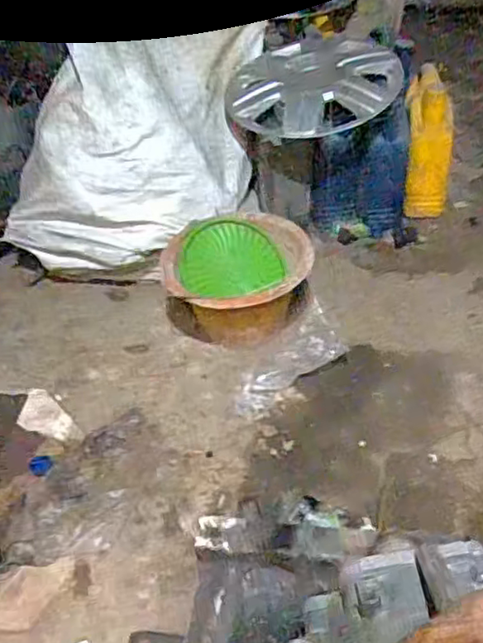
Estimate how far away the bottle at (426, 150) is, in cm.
131.9
